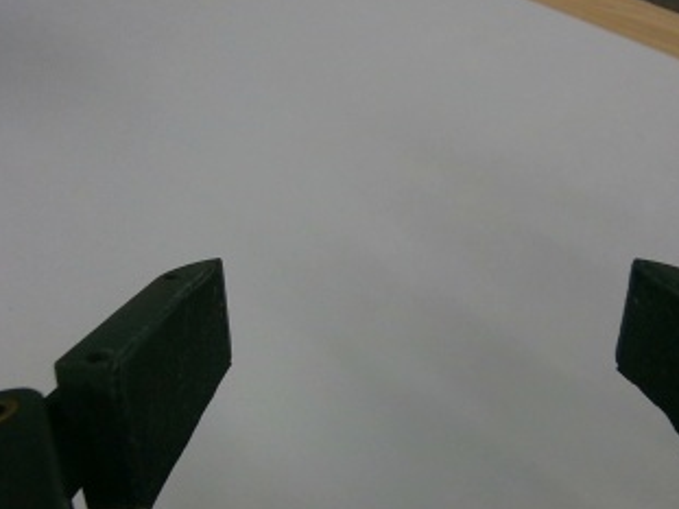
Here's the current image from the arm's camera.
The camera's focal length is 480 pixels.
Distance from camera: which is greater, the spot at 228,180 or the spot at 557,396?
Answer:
That's the spot at 228,180.
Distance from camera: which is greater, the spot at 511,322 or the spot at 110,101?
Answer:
That's the spot at 110,101.
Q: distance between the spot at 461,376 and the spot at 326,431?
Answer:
Around 2 inches.
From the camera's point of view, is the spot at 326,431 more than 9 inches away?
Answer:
Nope.
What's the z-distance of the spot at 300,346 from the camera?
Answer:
7 inches, roughly.
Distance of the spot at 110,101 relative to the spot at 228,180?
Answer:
My estimate is 4 inches.
